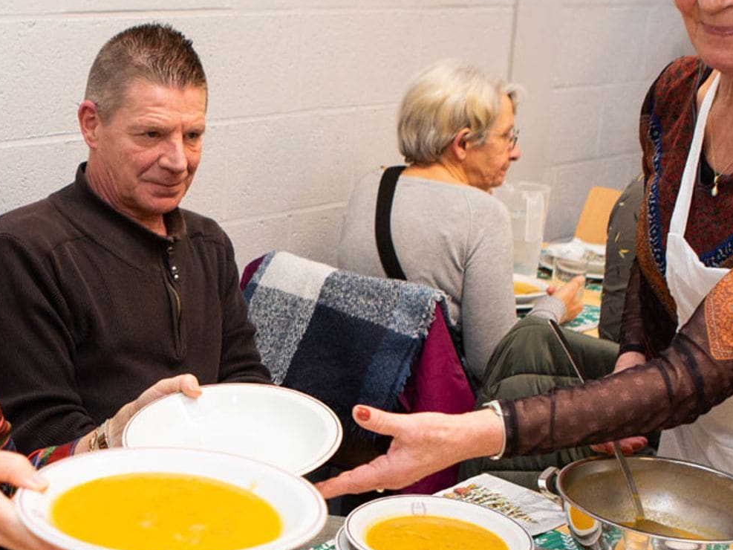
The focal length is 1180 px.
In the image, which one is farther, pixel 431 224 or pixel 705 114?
pixel 431 224

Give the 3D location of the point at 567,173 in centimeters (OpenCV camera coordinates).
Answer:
(72, -37, 432)

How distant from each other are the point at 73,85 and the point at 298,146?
0.78m

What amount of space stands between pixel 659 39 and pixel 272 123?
2.10m

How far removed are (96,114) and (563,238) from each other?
2.53m

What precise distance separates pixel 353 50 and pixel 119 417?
1.94 m

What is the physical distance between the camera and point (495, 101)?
3.08 metres

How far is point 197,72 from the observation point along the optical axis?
2.29 meters

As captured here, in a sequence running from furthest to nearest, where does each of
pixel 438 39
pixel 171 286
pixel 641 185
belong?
pixel 438 39, pixel 641 185, pixel 171 286

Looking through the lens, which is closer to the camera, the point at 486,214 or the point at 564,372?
the point at 564,372

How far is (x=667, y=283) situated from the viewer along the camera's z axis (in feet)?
5.67

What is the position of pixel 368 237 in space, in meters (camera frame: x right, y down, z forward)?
(0.00, -0.09, 2.92)

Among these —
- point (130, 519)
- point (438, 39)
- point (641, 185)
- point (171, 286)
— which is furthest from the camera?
point (438, 39)

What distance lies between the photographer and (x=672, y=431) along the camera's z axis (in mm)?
1765

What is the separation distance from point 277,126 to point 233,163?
0.18 meters

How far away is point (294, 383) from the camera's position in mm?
2550

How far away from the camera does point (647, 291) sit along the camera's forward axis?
184 cm

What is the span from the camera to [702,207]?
1649mm

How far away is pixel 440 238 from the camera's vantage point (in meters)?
2.85

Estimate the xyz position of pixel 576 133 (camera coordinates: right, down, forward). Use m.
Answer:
(0.76, -0.51, 4.32)

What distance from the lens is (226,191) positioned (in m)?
3.04

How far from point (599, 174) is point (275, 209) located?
1736 mm
